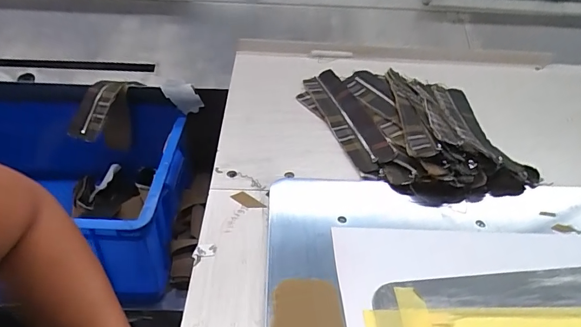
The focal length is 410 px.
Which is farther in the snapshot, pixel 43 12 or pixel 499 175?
pixel 43 12

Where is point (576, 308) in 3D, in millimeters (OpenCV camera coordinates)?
(246, 125, 359)

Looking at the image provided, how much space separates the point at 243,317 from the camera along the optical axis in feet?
1.144

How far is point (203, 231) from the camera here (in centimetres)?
42.3

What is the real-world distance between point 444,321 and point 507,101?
46.1cm

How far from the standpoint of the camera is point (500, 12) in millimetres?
1151

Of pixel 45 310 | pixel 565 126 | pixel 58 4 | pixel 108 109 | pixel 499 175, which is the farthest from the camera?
pixel 58 4

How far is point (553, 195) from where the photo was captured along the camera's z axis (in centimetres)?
48.8

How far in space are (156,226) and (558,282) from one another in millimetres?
566

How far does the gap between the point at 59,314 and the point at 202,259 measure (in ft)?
0.404

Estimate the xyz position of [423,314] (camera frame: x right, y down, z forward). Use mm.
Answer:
(112, 127, 348)

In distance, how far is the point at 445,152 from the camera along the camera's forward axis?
0.479m

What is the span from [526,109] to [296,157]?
0.411 meters

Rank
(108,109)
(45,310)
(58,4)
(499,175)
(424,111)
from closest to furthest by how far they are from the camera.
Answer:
1. (45,310)
2. (499,175)
3. (424,111)
4. (108,109)
5. (58,4)

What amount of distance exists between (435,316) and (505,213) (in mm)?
176

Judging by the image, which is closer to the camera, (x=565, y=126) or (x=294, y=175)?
(x=294, y=175)

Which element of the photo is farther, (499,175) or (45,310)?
(499,175)

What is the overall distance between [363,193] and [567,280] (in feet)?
0.675

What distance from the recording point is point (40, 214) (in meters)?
0.345

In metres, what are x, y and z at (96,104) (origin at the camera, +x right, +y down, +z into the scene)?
(-0.379, -0.116, 0.795)

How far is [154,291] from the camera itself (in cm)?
75.1

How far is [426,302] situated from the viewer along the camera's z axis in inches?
14.07

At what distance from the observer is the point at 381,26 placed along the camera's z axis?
111.8 centimetres
